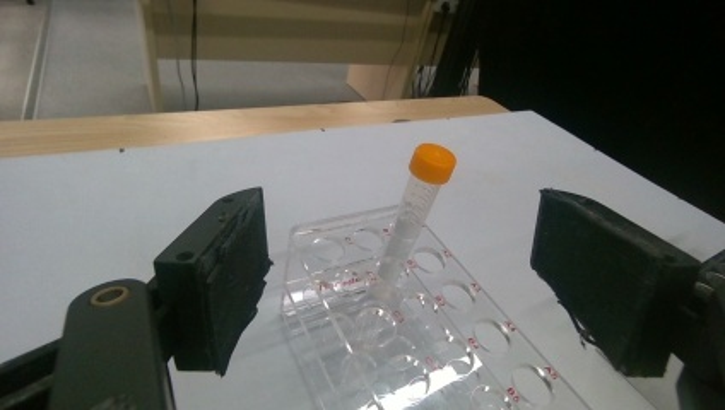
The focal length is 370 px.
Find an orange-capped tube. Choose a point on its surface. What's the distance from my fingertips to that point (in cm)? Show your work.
Where the fingertips would meet: at (395, 211), depth ~ 11.2 cm
Orange-capped tube: at (431, 166), depth ~ 17.4 cm
Forward = object depth - fingertip depth = 17.4 - 11.2 = 6.2 cm
Right of the fingertips ~ 2.3 cm
Down from the fingertips ~ -2.0 cm
Straight-line distance = sqrt(forward**2 + right**2 + down**2) = sqrt(6.2**2 + 2.3**2 + (-2.0)**2) = 6.9 cm
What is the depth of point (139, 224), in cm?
26.4
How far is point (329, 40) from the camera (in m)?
1.593
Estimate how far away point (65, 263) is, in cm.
22.8
